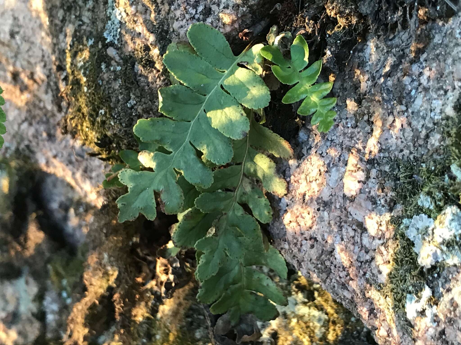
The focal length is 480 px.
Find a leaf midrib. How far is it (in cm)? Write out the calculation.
Location: (203, 107)
Opposite edges: (166, 169), (243, 51)
Size in pixels = √((243 − 166)² + (169 − 51)²) = 141 px
Physical size ≈ 6.2 cm
Depth = focal length × physical size / size in pixels = 480 × 6.2 / 141 = 21.1 cm
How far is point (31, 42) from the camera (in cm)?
28.3
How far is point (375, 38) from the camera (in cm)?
19.7
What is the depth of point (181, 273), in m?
0.289
